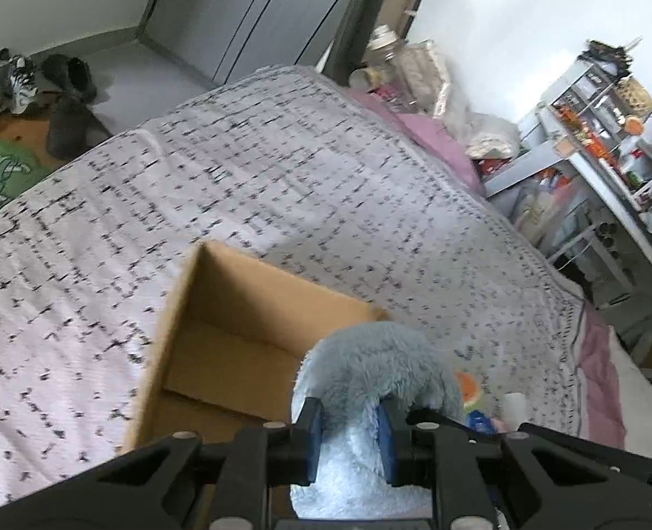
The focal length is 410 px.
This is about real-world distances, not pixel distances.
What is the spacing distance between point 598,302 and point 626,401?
553 millimetres

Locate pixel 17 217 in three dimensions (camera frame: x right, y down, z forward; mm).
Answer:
(-270, -50, 283)

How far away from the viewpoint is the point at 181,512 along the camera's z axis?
2.70 inches

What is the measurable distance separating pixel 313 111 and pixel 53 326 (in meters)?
0.506

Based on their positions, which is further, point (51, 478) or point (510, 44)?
point (510, 44)

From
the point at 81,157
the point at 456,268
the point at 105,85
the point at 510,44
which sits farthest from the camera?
the point at 105,85

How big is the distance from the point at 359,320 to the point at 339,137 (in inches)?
15.81

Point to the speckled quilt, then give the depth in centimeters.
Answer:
(80,251), 31.0 centimeters

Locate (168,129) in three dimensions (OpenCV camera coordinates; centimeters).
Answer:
(-18.7, -16.4, 44.7)

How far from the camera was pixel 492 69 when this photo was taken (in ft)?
3.423

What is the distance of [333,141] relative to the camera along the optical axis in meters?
0.615

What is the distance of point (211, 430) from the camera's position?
0.915ft

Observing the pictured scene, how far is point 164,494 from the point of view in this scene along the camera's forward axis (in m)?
0.063

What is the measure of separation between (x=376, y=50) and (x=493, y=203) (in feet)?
2.087

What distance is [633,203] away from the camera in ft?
2.637

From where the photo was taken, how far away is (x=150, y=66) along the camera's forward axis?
4.292ft

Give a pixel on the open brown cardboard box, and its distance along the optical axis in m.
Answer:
(224, 339), 0.329 m

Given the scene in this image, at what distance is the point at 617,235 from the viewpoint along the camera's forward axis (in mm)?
1004

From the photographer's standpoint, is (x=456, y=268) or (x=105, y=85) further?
(x=105, y=85)
